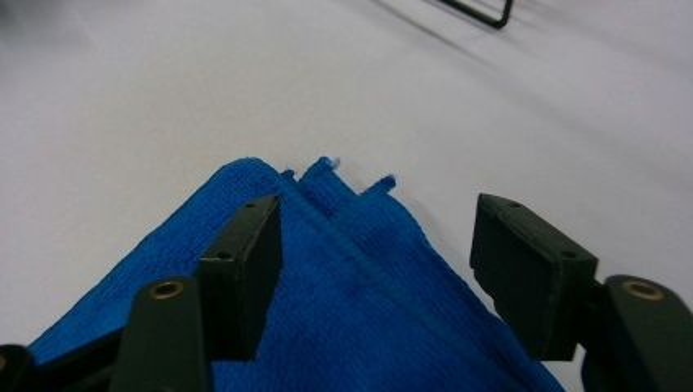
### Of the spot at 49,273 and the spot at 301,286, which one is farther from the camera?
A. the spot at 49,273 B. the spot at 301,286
A

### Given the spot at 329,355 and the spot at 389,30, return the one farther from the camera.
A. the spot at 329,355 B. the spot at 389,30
B

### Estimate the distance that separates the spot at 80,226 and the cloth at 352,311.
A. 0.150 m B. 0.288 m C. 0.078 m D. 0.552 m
A

